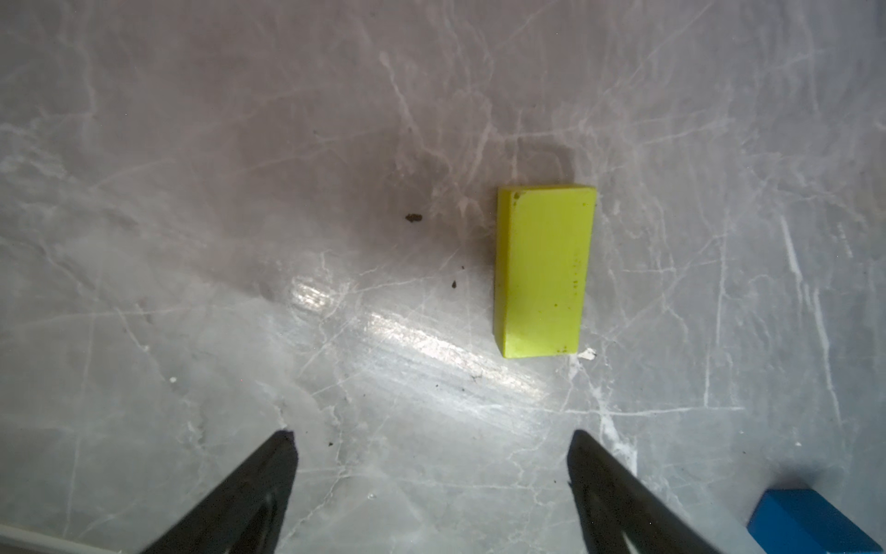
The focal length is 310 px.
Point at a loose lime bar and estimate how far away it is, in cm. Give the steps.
Pixel: (544, 270)
Edges: (540, 356), (547, 186)
Apparent size = √((547 − 540)² + (356 − 186)²) = 170 px
Actual size ≈ 6.0 cm
Distance from the camera = focal length × actual size / apparent size = 310 × 6.0 / 170 = 10.9 cm
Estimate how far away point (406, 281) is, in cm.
12.6
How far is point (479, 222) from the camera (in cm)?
12.0
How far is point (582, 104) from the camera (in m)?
0.11
